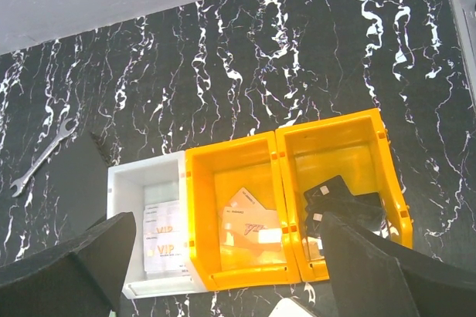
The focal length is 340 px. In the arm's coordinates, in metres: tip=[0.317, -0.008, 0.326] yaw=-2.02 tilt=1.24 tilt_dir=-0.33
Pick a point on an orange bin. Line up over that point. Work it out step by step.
Orange bin: pixel (232, 165)
Spot straight below the gripper: (297, 262)
Offset right in the image: about -0.085 m
Offset up in the image: about 0.140 m
Image right, in the arm's axes = (cos(yaw), sin(yaw)) = (cos(-2.02), sin(-2.02)) = (-0.434, -0.901)
Image up, in the arm's axes = (-sin(yaw), cos(yaw)) = (0.901, -0.434)
Move = offset right * image right + offset up * image up = -0.085 * (-0.434, -0.901) + 0.140 * (0.901, -0.434) = (0.163, 0.016) m
New position = tip + move = (0.317, -0.008) + (0.163, 0.016) = (0.480, 0.008) m
Length of the move = sqrt(0.163^2 + 0.016^2) = 0.164 m
Lined up to begin with (within 0.02 m)? 0.164 >= 0.02, so no
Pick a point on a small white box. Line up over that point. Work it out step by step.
Small white box: pixel (145, 180)
Spot straight below the gripper: (297, 262)
Offset right in the image: about -0.220 m
Offset up in the image: about 0.130 m
Image right, in the arm's axes = (cos(yaw), sin(yaw)) = (cos(-2.02), sin(-2.02)) = (-0.434, -0.901)
Image up, in the arm's axes = (-sin(yaw), cos(yaw)) = (0.901, -0.434)
Move = offset right * image right + offset up * image up = -0.220 * (-0.434, -0.901) + 0.130 * (0.901, -0.434) = (0.213, 0.142) m
New position = tip + move = (0.317, -0.008) + (0.213, 0.142) = (0.530, 0.134) m
Length of the move = sqrt(0.213^2 + 0.142^2) = 0.256 m
Lined up to begin with (within 0.02 m)? 0.256 >= 0.02, so no
